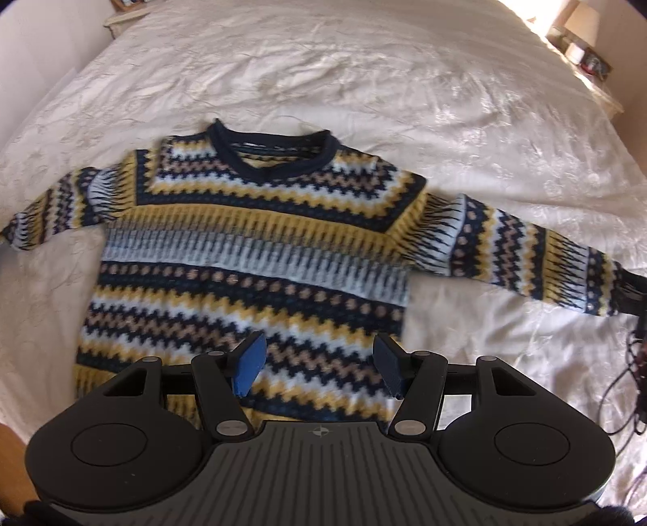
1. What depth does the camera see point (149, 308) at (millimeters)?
326 mm
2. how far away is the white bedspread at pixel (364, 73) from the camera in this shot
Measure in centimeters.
52.5 cm
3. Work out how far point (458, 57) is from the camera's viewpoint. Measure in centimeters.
61.1 cm
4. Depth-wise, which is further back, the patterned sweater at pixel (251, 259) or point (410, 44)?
Point (410, 44)
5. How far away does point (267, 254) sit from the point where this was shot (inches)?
14.1 in
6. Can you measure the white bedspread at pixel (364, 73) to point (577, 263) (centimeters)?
53.4 cm
